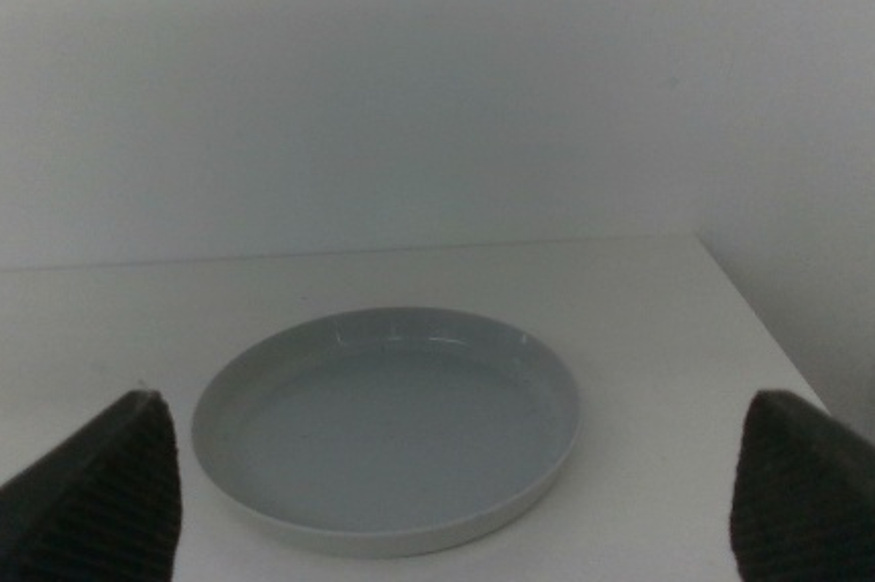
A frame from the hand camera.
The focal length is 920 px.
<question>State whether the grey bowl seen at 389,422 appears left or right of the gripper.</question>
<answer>It's left for the grey bowl seen at 389,422.</answer>
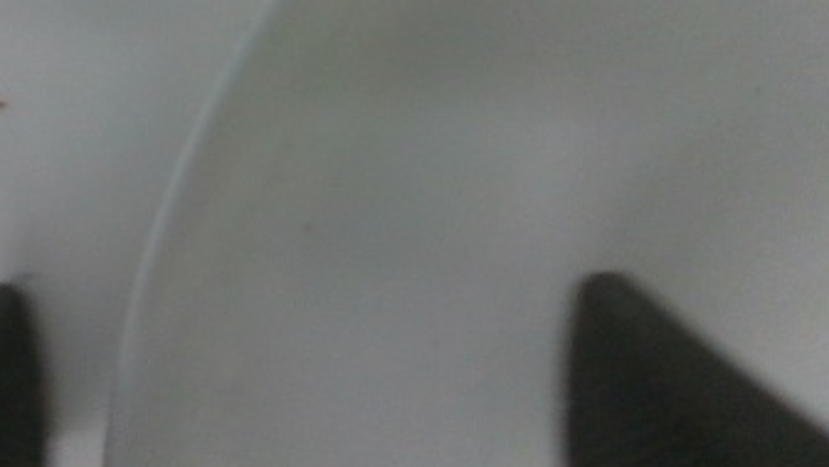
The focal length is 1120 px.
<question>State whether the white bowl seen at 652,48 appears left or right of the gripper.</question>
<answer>It's right for the white bowl seen at 652,48.</answer>
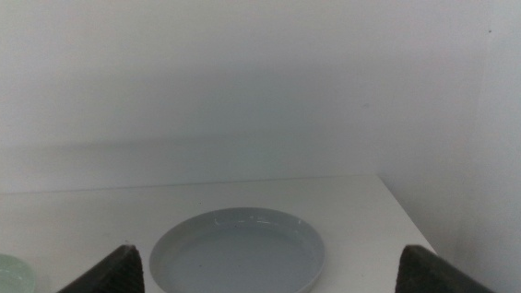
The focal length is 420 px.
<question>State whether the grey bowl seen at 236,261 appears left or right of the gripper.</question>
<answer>It's left for the grey bowl seen at 236,261.</answer>
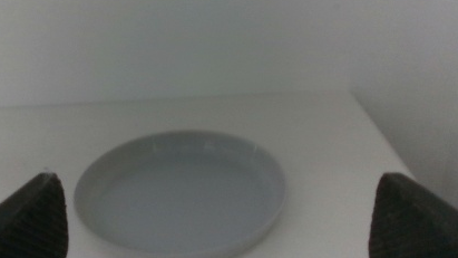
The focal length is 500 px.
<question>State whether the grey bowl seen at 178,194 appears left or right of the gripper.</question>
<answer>It's left for the grey bowl seen at 178,194.</answer>
